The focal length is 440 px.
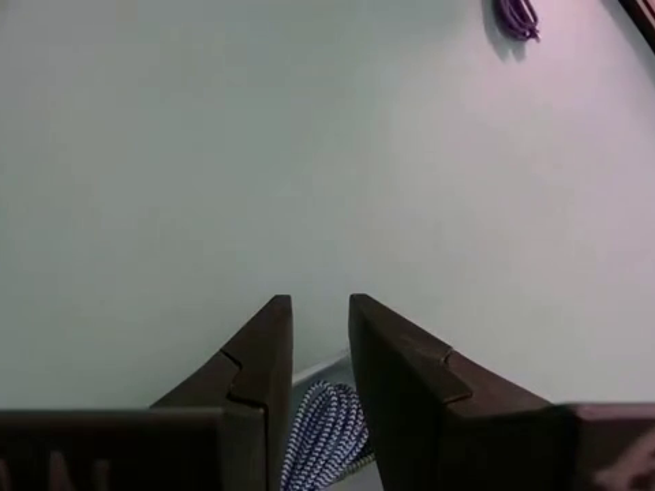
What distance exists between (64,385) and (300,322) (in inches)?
5.26

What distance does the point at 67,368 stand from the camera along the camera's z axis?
0.23 metres

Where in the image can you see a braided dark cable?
[322,435]

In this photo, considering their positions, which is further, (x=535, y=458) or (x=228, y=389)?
(x=228, y=389)

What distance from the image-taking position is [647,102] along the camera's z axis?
41.5 cm

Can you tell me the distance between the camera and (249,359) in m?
0.07

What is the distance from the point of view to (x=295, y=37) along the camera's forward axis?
33.3 cm

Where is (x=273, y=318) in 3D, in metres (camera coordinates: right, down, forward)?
(-0.011, 0.015, 0.089)

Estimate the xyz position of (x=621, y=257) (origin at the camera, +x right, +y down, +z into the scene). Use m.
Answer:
(0.221, 0.009, 0.353)

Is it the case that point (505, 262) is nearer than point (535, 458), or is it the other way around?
point (535, 458)

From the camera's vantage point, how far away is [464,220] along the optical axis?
324 millimetres

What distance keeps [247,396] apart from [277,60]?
306 millimetres

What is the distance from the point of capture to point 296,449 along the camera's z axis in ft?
0.73

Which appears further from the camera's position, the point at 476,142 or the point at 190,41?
the point at 476,142

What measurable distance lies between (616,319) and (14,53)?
45.1 cm

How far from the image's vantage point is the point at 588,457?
1.49 inches

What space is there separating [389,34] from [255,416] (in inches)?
14.28

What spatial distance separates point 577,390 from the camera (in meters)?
0.31
